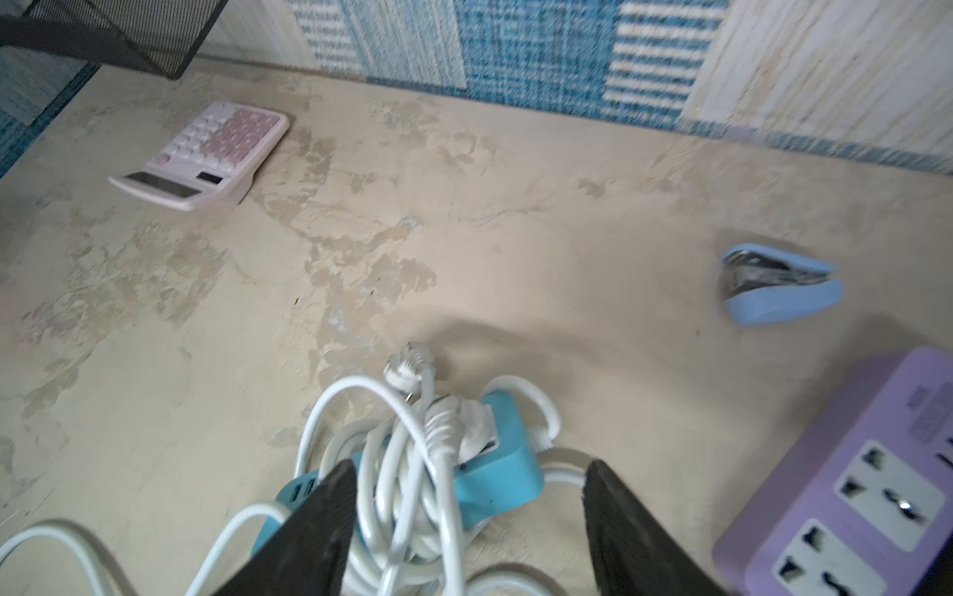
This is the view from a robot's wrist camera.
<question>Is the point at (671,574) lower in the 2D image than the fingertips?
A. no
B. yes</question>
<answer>B</answer>
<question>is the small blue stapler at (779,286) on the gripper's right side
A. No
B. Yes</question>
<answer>B</answer>
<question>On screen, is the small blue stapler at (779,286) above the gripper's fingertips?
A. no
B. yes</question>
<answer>B</answer>
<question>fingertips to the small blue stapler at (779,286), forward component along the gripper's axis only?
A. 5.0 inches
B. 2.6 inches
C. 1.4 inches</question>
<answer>A</answer>
